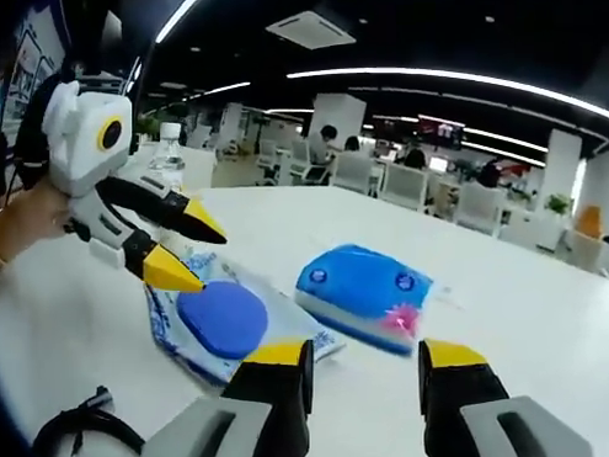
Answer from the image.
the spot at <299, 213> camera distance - 66.5 cm
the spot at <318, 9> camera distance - 230.2 cm
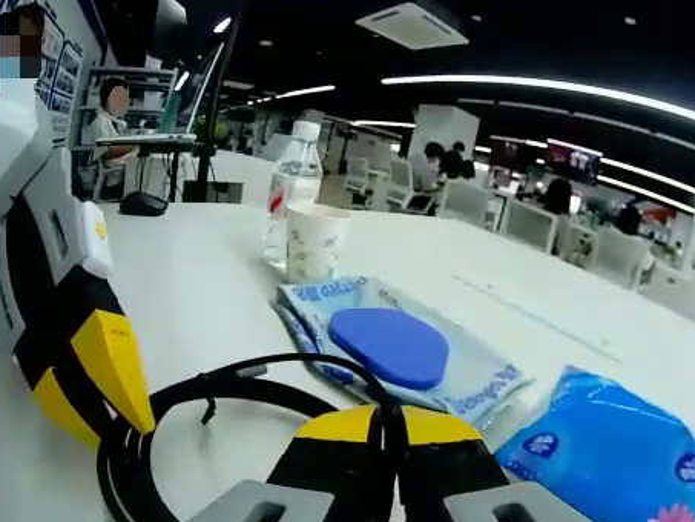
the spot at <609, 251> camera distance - 207.6 cm
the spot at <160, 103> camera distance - 366.8 cm
